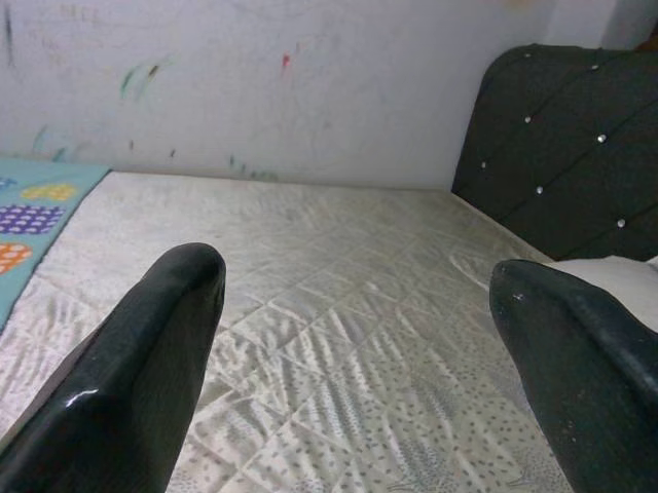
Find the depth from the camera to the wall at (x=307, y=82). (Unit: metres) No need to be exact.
around 1.29 m

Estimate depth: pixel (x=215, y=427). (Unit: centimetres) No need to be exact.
around 51 cm

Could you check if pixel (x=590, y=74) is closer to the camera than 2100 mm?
yes

